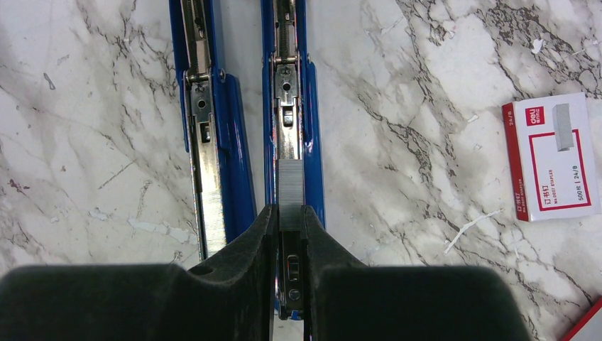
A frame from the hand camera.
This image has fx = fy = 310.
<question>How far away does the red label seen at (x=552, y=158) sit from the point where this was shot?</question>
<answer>The depth of the red label seen at (x=552, y=158) is 16.9cm.</answer>
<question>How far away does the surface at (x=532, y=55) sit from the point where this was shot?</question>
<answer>The depth of the surface at (x=532, y=55) is 18.1cm.</answer>
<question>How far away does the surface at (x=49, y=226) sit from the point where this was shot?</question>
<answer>The depth of the surface at (x=49, y=226) is 19.7cm.</answer>
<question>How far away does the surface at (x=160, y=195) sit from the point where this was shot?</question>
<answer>The depth of the surface at (x=160, y=195) is 19.3cm.</answer>
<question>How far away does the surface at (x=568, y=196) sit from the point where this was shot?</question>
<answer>The depth of the surface at (x=568, y=196) is 16.8cm.</answer>
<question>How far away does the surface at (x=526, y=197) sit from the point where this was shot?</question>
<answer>The depth of the surface at (x=526, y=197) is 17.0cm.</answer>
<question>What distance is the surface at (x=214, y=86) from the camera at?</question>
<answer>Seen from the camera, the surface at (x=214, y=86) lies at a depth of 16.3cm.</answer>
